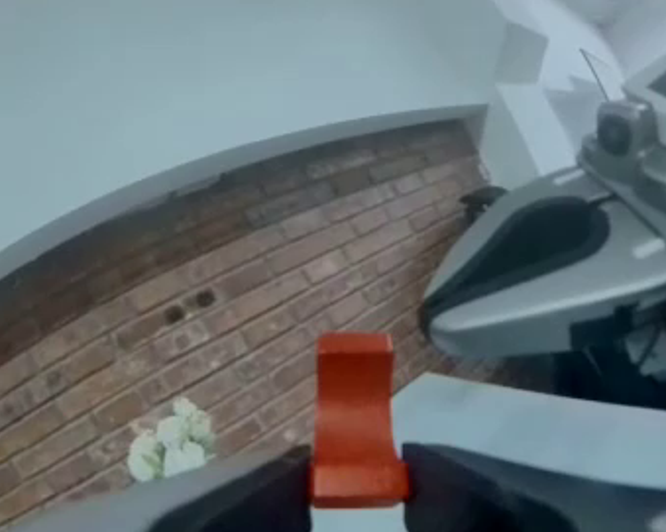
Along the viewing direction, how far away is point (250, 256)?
26 inches

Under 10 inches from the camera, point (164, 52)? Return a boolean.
false

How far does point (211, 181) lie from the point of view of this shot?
26 inches

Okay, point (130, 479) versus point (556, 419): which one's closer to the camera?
point (556, 419)

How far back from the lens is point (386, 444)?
4 inches

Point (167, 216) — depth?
24 inches

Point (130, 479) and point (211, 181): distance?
27 inches

